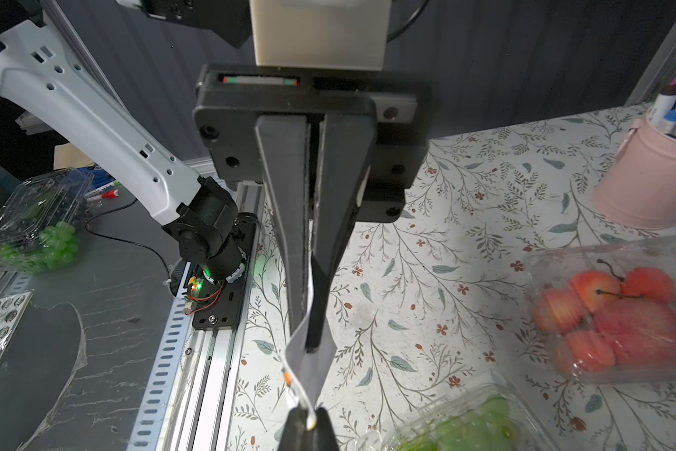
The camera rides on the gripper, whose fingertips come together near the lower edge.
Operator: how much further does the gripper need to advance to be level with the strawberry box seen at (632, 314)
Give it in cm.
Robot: Approximately 16.5cm.
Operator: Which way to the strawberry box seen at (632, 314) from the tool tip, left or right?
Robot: Easy: right.
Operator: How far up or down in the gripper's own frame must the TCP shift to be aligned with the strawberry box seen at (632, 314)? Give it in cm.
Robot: The gripper should go 7.9cm down.
